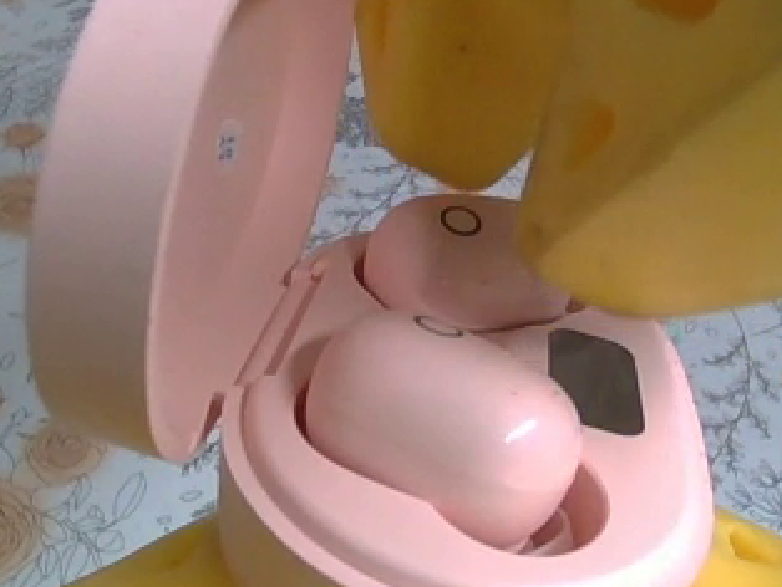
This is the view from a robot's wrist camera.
If the pink plastic charging case at x=183, y=26 stays put, which way does the seated earbud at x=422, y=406 go to reach it, right or left?
A) left
B) right
-> A
Keeping the lid where it is, which way must the seated earbud be moved to reach it, right or left?
A) right
B) left
-> B
From the pink plastic charging case at x=183, y=26, is the lid down or up in the frame?
A) up
B) down
-> B
To bring the pink plastic charging case at x=183, y=26 over to the seated earbud, does the robot need to move it down or up in the image?
A) down
B) up
-> A
